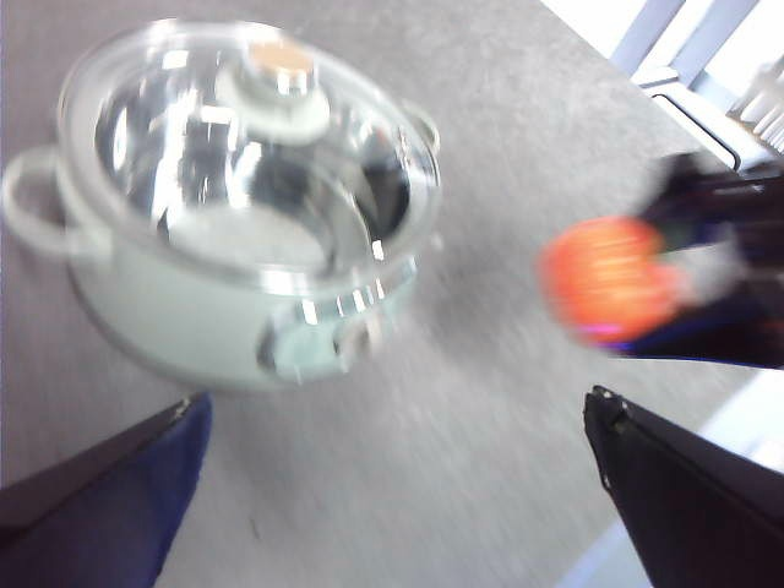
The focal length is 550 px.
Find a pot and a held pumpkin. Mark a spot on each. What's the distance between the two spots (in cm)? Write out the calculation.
Pot: at (184, 294), depth ~ 31.4 cm
Held pumpkin: at (609, 281), depth ~ 28.4 cm
Difference in the image plane ~ 22.8 cm
Depth difference = 31.4 - 28.4 = 3.0 cm
Distance = sqrt(difference in the image plane**2 + depth difference**2) = sqrt(22.8**2 + 3.0**2) = 23.0 cm
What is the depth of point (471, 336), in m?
0.51
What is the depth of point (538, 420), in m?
0.48
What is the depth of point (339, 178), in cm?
47.1
